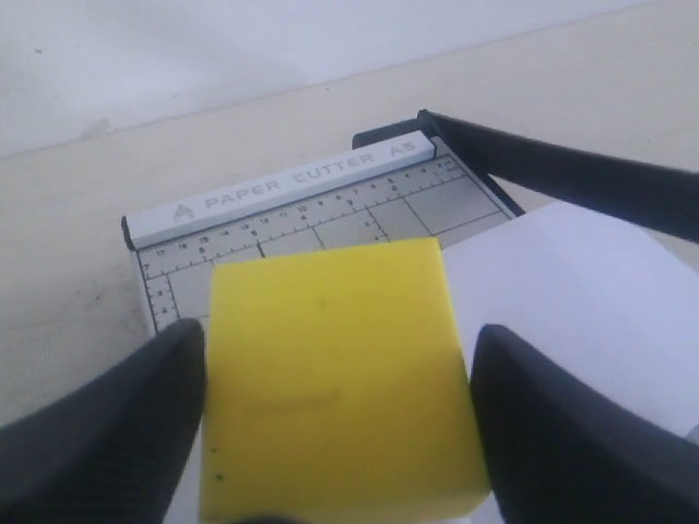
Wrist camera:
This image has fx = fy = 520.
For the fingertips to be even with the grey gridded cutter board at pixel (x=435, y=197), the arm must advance 0.156 m.
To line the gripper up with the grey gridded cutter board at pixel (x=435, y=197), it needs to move 0.051 m right.
